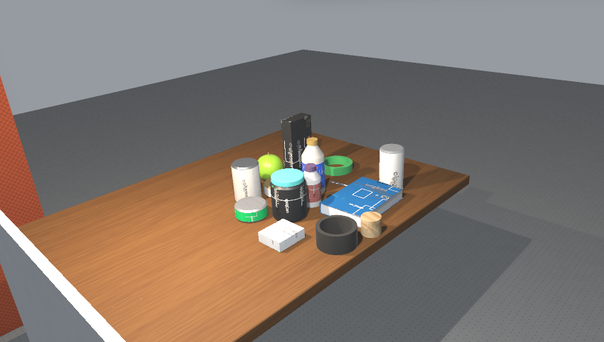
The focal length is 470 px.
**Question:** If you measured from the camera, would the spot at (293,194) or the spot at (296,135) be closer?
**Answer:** the spot at (293,194)

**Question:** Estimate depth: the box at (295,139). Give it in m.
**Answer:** roughly 1.34 meters

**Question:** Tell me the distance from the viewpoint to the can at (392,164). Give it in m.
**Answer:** roughly 1.25 meters

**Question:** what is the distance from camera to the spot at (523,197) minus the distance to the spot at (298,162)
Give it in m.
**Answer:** roughly 1.24 meters

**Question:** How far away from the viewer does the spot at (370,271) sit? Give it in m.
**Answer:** roughly 2.06 meters

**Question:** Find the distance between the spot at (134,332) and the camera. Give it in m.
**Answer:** roughly 0.84 meters

